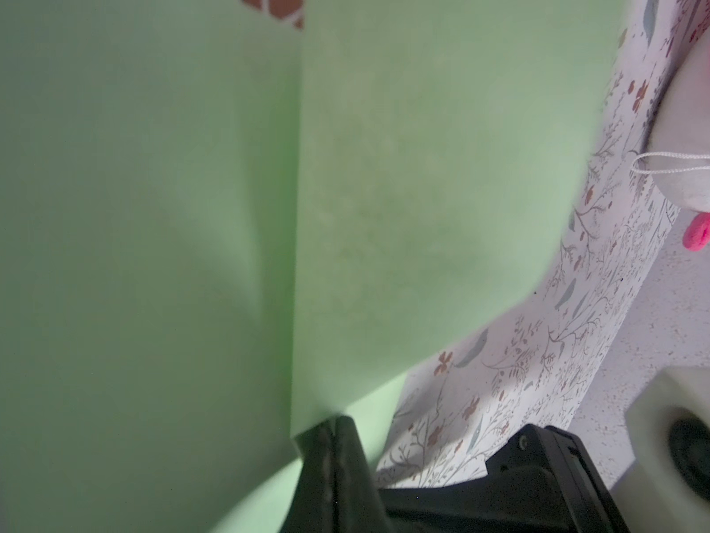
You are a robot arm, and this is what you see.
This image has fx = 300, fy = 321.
[request] If you stretched a string from point (x=34, y=268) straight to the paper at (x=167, y=232), how long would it be?
[reply] 1.8 cm.
[request] Please give distance of point (x=255, y=380) from point (x=380, y=430).
[reply] 6.8 cm.
[request] Is the distance from the camera to point (x=538, y=502) greater than the distance to the paper at (x=167, y=232)?
[reply] Yes.
[request] What depth does the camera see point (x=416, y=505) at?
[reply] 11.5 cm.
[request] For this image, is point (x=380, y=430) less than 7.6 cm away from the camera?
[reply] No.
[request] please estimate depth for point (x=34, y=268)
[reply] 4.0 cm.
[request] the depth at point (x=255, y=380)?
[reply] 7.3 cm.
